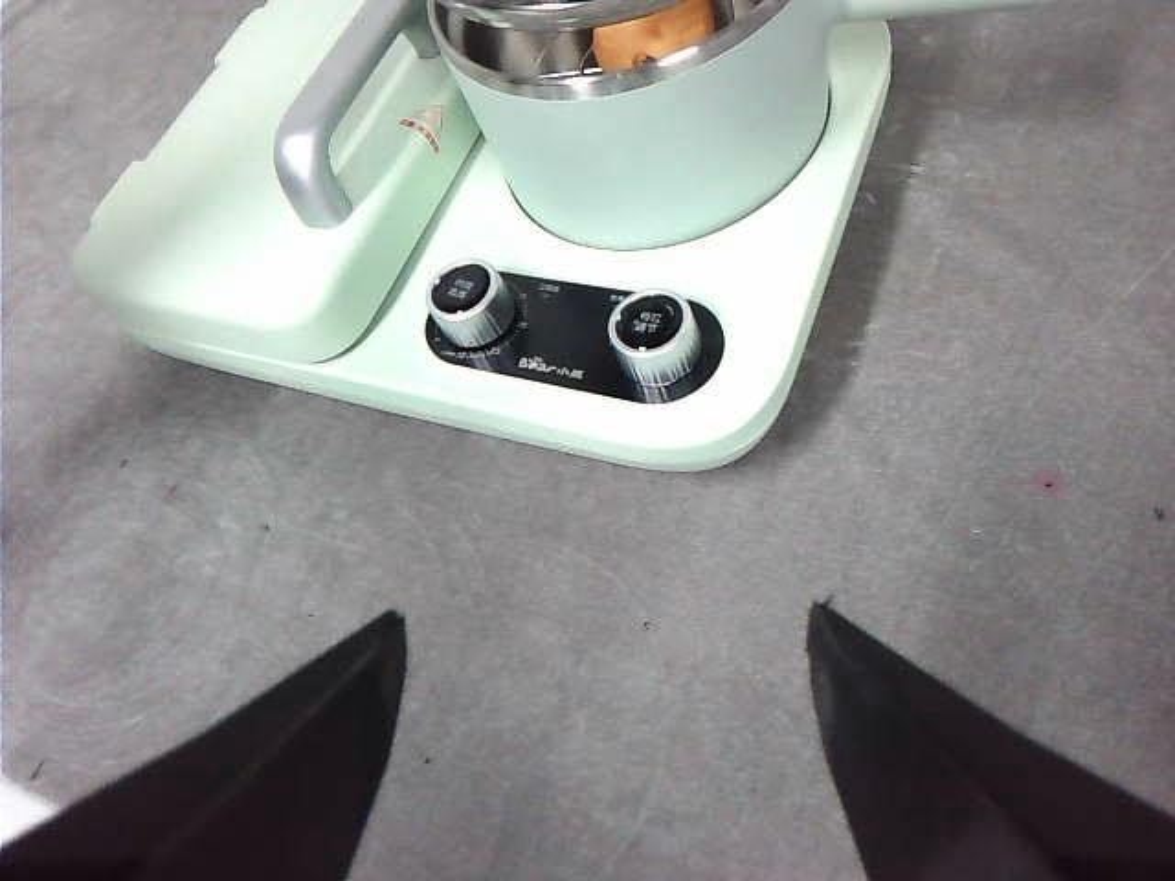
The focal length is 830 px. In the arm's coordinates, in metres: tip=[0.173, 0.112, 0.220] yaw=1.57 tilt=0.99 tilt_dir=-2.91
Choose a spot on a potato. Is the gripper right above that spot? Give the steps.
Potato: at (643, 28)
Where the gripper would land: (790, 834)
Gap right in the picture ~ -0.002 m
Gap up in the picture ~ 0.228 m
Picture right, in the arm's axes = (cos(yaw), sin(yaw)) = (cos(1.57), sin(1.57)) = (0.001, 1.000)
Picture up, in the arm's axes = (-sin(yaw), cos(yaw)) = (-1.000, 0.001)
Move = gap right * picture right + gap up * picture up = -0.002 * (0.001, 1.000) + 0.228 * (-1.000, 0.001) = (-0.228, -0.002) m
Target = tip + move = (0.173, 0.112) + (-0.228, -0.002) = (-0.055, 0.110) m
Distance to move = sqrt((-0.228)**2 + (-0.002)**2) = 0.228 m
Lined up (within 0.02 m)? 0.228 >= 0.02, so no
